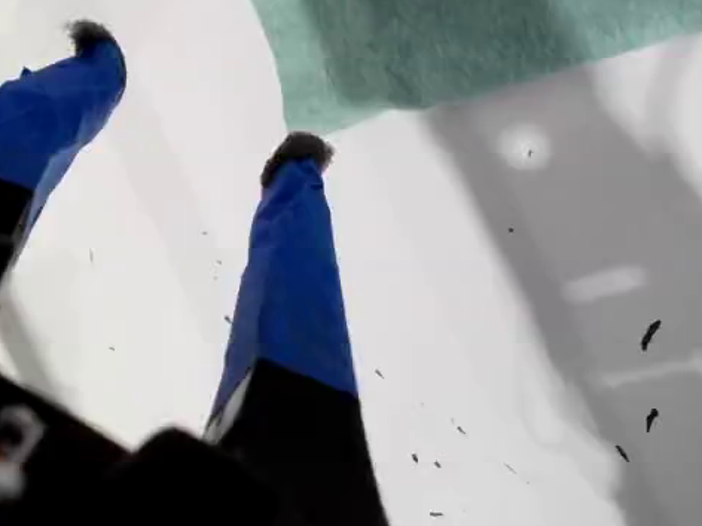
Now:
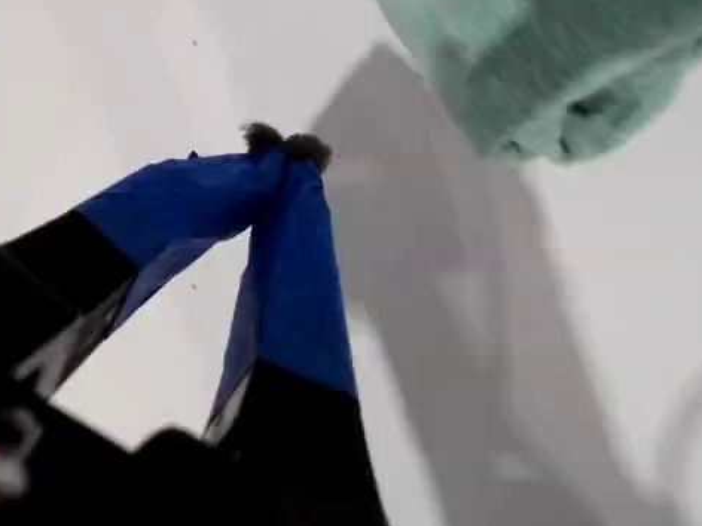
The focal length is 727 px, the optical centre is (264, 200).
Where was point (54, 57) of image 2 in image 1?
out of view
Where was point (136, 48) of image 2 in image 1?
out of view
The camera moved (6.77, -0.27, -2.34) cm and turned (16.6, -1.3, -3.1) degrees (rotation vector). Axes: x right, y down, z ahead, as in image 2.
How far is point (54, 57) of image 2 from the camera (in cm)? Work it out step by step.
Match in image 1: out of view, so can't triangulate
Estimated depth ≈ 29.6 cm
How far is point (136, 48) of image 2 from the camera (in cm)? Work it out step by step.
Match in image 1: out of view, so can't triangulate
Estimated depth ≈ 26.9 cm
